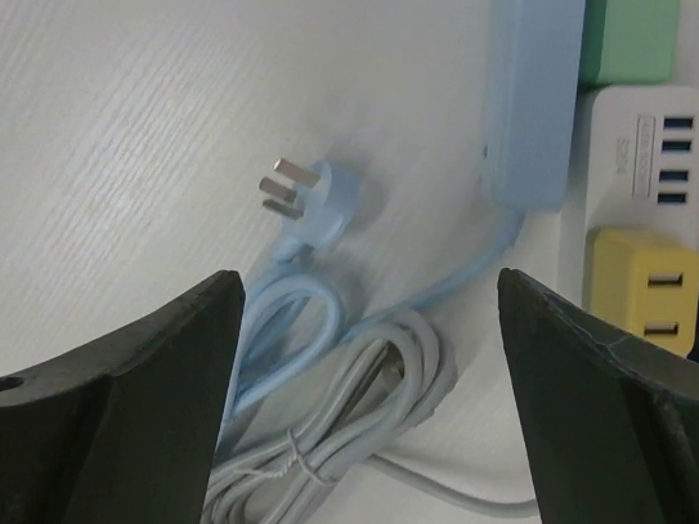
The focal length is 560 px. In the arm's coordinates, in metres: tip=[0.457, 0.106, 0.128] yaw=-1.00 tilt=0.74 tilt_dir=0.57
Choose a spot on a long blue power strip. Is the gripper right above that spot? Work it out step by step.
Long blue power strip: at (536, 48)
Going straight down, the gripper lands at: (368, 217)
Gap right in the picture: about 0.063 m
Gap up in the picture: about 0.072 m
Picture right, in the arm's axes = (cos(yaw), sin(yaw)) = (cos(-1.00), sin(-1.00)) = (0.540, -0.841)
Picture up, in the arm's axes = (-sin(yaw), cos(yaw)) = (0.841, 0.540)
Move = gap right * picture right + gap up * picture up = 0.063 * (0.540, -0.841) + 0.072 * (0.841, 0.540) = (0.095, -0.014) m
Goal = tip + move = (0.457, 0.106) + (0.095, -0.014) = (0.552, 0.092) m
Distance to move = sqrt(0.095^2 + (-0.014)^2) = 0.096 m
Lined up (within 0.02 m)? 0.096 >= 0.02, so no
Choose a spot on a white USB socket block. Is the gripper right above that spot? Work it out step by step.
White USB socket block: at (644, 151)
Going straight down, the gripper lands at: (368, 217)
Gap right in the picture: about 0.114 m
Gap up in the picture: about 0.033 m
Picture right, in the arm's axes = (cos(yaw), sin(yaw)) = (cos(-1.00), sin(-1.00)) = (0.540, -0.841)
Picture up, in the arm's axes = (-sin(yaw), cos(yaw)) = (0.841, 0.540)
Move = gap right * picture right + gap up * picture up = 0.114 * (0.540, -0.841) + 0.033 * (0.841, 0.540) = (0.089, -0.078) m
Goal = tip + move = (0.457, 0.106) + (0.089, -0.078) = (0.546, 0.028) m
Distance to move = sqrt(0.089^2 + (-0.078)^2) = 0.118 m
Lined up (within 0.02 m)? 0.118 >= 0.02, so no
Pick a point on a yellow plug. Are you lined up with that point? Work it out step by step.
Yellow plug: at (644, 286)
Going straight down, the gripper lands at: (368, 217)
Gap right in the picture: about 0.095 m
Gap up in the picture: about -0.013 m
Picture right, in the arm's axes = (cos(yaw), sin(yaw)) = (cos(-1.00), sin(-1.00)) = (0.540, -0.841)
Picture up, in the arm's axes = (-sin(yaw), cos(yaw)) = (0.841, 0.540)
Move = gap right * picture right + gap up * picture up = 0.095 * (0.540, -0.841) + (-0.013) * (0.841, 0.540) = (0.040, -0.087) m
Goal = tip + move = (0.457, 0.106) + (0.040, -0.087) = (0.497, 0.019) m
Distance to move = sqrt(0.040^2 + (-0.087)^2) = 0.096 m
Lined up (within 0.02 m)? 0.096 >= 0.02, so no
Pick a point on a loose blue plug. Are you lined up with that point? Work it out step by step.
Loose blue plug: at (313, 192)
Going straight down, the gripper lands at: (368, 217)
Gap right in the picture: about -0.024 m
Gap up in the picture: about 0.015 m
Picture right, in the arm's axes = (cos(yaw), sin(yaw)) = (cos(-1.00), sin(-1.00)) = (0.540, -0.841)
Picture up, in the arm's axes = (-sin(yaw), cos(yaw)) = (0.841, 0.540)
Move = gap right * picture right + gap up * picture up = -0.024 * (0.540, -0.841) + 0.015 * (0.841, 0.540) = (0.000, 0.028) m
Goal = tip + move = (0.457, 0.106) + (0.000, 0.028) = (0.457, 0.134) m
Distance to move = sqrt(0.000^2 + 0.028^2) = 0.028 m
Lined up (within 0.02 m)? 0.028 >= 0.02, so no
